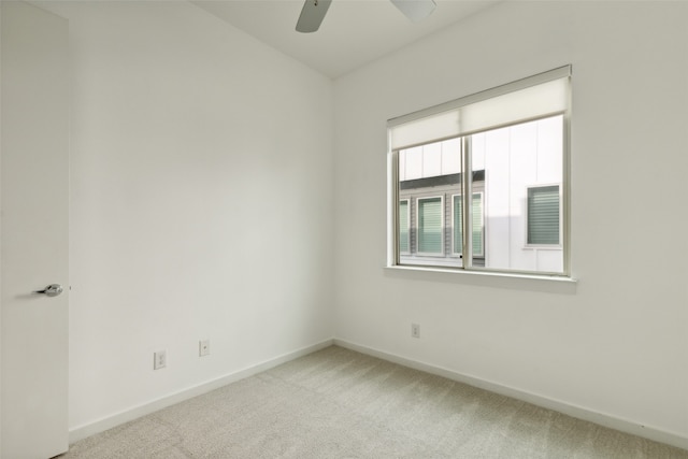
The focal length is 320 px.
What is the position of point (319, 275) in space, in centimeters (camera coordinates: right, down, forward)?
(-25, 48, 336)

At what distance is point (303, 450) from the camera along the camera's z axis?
1.75 metres

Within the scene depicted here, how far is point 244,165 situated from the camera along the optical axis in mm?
2680

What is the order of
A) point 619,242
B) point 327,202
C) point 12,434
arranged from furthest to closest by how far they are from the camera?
point 327,202 > point 619,242 > point 12,434

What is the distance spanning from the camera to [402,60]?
9.57ft

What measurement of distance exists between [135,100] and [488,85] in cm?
245

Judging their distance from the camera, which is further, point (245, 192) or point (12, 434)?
point (245, 192)

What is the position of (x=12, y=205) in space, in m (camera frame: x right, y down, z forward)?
(-1.63, -0.12, 1.59)

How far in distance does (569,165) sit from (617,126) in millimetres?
318

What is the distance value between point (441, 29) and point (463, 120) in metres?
0.80

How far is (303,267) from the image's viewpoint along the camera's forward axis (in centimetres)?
319

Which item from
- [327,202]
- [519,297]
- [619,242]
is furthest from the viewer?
[327,202]

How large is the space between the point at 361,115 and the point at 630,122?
209cm

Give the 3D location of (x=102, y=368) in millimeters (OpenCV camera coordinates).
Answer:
(-1444, 829, 1937)

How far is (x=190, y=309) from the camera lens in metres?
2.34

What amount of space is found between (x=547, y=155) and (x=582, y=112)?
388 millimetres

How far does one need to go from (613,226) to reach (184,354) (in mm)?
2912

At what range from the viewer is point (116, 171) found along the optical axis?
6.55ft

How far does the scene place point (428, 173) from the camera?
2.97 m

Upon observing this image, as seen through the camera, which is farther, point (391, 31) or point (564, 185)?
point (391, 31)

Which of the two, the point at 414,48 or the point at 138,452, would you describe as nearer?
the point at 138,452

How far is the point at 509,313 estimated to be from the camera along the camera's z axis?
233 centimetres

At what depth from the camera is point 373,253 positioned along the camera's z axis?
3.17 metres
